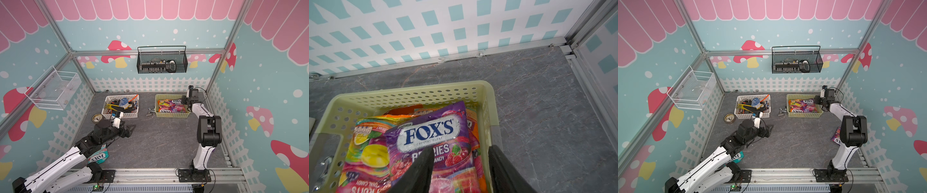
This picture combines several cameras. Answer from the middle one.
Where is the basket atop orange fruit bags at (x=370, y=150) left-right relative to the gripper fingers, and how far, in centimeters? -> Left 15.3 centimeters.
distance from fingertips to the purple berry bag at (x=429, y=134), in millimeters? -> ~89 millimeters.
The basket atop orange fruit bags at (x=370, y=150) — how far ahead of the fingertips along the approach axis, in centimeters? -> ~5.8 centimeters.
